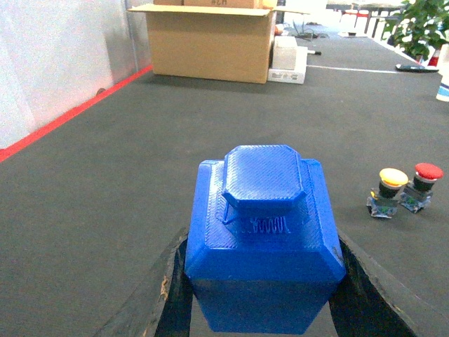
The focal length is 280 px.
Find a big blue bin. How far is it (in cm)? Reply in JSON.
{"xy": [265, 267], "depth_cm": 7.4}
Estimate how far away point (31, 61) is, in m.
0.709
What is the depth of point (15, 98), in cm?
67.9
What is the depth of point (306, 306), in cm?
8.9
